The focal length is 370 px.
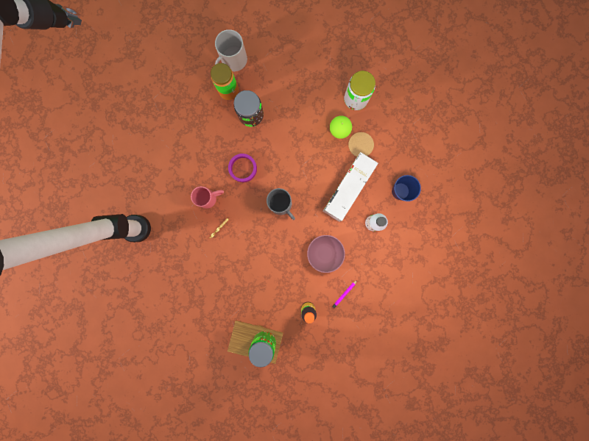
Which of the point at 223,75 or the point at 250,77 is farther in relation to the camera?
the point at 250,77

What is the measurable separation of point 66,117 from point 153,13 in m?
0.474

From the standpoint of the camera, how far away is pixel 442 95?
127.1cm

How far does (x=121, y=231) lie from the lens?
3.477 ft

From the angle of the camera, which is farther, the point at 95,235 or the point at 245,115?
the point at 245,115

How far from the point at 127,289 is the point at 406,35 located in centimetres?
129.7

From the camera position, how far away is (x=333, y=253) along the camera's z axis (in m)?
1.245

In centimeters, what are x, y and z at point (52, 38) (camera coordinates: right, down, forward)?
(-84.6, -63.8, 129.0)

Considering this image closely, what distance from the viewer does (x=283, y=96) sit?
50.20 inches

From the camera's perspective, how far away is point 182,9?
129.2cm

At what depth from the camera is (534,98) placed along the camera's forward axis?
1.269 metres

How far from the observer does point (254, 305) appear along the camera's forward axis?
1.243 meters

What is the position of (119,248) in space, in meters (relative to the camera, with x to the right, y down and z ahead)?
(-0.595, 0.094, 1.255)

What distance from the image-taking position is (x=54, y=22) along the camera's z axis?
2.886 ft

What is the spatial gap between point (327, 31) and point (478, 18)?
0.530 metres

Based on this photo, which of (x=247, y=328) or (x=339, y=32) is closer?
(x=247, y=328)

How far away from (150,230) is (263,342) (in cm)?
55.0
